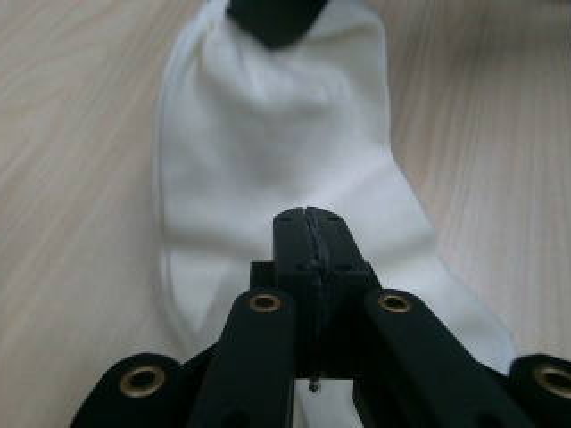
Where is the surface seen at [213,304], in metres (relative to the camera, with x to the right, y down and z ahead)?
(-0.022, 0.028, 0.118)

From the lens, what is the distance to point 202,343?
11.6 cm

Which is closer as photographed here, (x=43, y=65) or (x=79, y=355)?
(x=79, y=355)

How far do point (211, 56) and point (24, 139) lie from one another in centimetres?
11.5

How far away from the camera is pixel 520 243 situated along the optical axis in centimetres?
15.3

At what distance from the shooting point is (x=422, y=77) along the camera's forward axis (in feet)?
0.641

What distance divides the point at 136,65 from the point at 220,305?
13.4cm

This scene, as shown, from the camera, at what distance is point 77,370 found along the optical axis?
0.119 m

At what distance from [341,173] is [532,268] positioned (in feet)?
0.265

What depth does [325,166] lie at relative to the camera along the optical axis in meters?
0.134

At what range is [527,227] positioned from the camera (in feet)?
0.513

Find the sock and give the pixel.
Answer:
(277,134)

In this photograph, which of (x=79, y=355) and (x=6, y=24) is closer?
(x=79, y=355)

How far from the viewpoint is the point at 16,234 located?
0.140 metres

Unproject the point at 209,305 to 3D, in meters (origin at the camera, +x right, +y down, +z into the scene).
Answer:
(-0.023, 0.028, 0.118)

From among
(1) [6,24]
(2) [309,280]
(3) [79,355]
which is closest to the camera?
(2) [309,280]

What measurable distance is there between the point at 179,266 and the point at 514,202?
136mm

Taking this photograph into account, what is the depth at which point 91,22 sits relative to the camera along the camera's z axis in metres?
0.202
